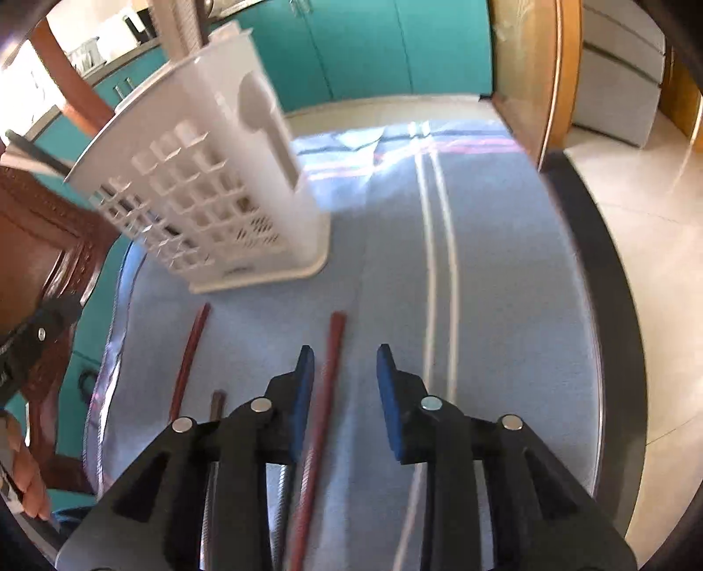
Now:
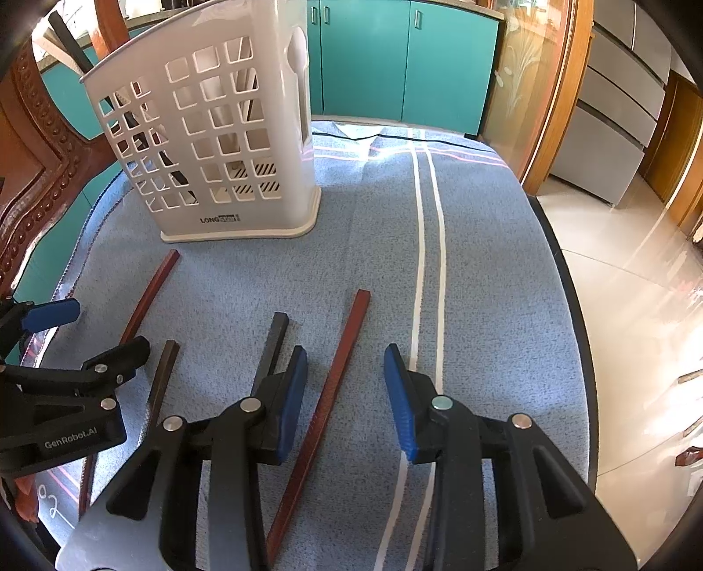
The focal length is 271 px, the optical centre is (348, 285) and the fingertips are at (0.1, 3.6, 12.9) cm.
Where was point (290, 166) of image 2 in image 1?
[284, 216]
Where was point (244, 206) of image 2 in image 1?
[254, 259]
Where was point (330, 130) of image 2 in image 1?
[330, 143]
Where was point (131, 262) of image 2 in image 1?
[168, 317]
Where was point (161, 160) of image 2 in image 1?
[166, 234]
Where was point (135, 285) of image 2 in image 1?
[176, 338]
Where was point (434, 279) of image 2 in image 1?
[446, 307]
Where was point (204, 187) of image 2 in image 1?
[213, 249]
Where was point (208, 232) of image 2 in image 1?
[231, 280]
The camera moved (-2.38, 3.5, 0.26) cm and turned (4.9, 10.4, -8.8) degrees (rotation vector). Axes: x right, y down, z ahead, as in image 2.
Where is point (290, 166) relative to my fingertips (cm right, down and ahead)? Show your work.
In image 1: (284, 216)
Lens distortion: too large to triangulate
Depth by eye ≈ 13.8 cm
Right of the camera ≈ -3.2 cm
Down from the camera ≈ -6.6 cm
Offset = (right, down, depth) − fingertips = (-3.2, -6.6, 13.8) − (0.1, 3.6, 12.9) = (-3.3, -10.2, 0.9) cm
Between the fingers? no
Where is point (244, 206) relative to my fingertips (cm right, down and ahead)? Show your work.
In image 1: (254, 259)
Lens distortion: too large to triangulate
Depth by eye ≈ 15.8 cm
Right of the camera ≈ -6.6 cm
Down from the camera ≈ -5.0 cm
Offset = (right, down, depth) − fingertips = (-6.6, -5.0, 15.8) − (0.1, 3.6, 12.9) = (-6.7, -8.6, 2.9) cm
Between the fingers? no
